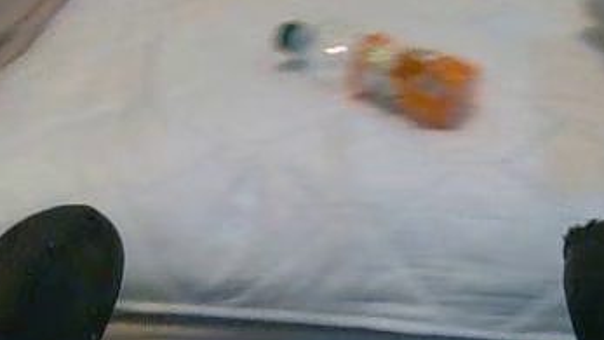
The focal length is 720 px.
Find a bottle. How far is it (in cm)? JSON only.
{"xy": [427, 86], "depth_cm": 55.1}
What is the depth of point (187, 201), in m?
0.52
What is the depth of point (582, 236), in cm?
9.8
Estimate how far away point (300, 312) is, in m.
0.48
